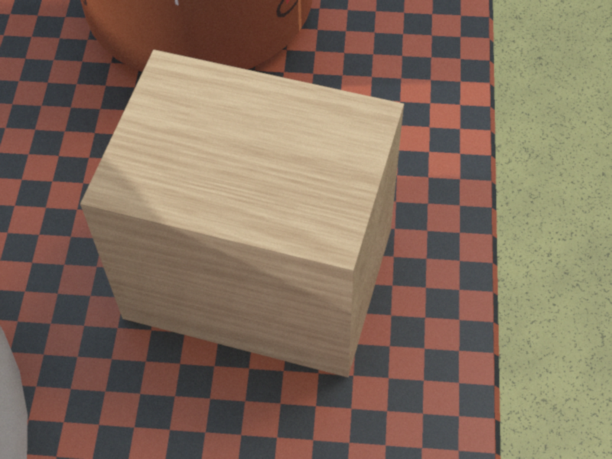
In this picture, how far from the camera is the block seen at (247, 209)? 26.3cm
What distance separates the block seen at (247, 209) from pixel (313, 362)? 6.4cm
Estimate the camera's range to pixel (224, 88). 28.3cm
